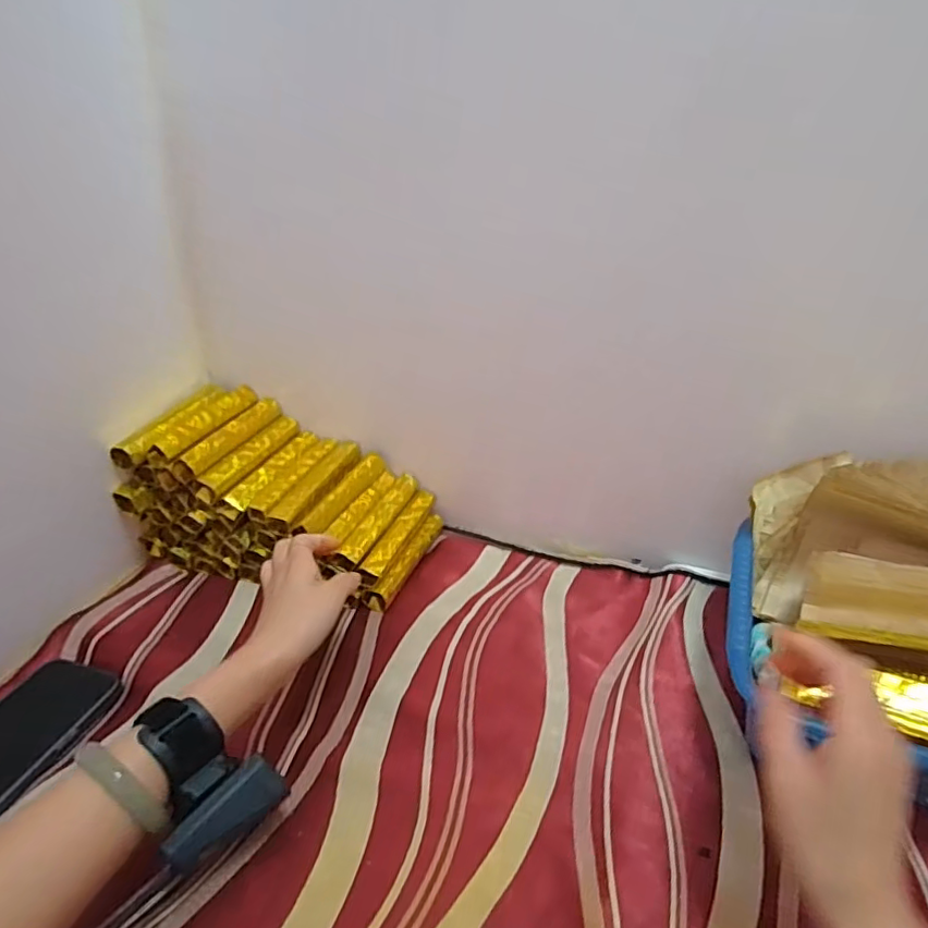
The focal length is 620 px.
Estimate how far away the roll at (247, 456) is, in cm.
59.6
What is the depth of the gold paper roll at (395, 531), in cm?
60.4
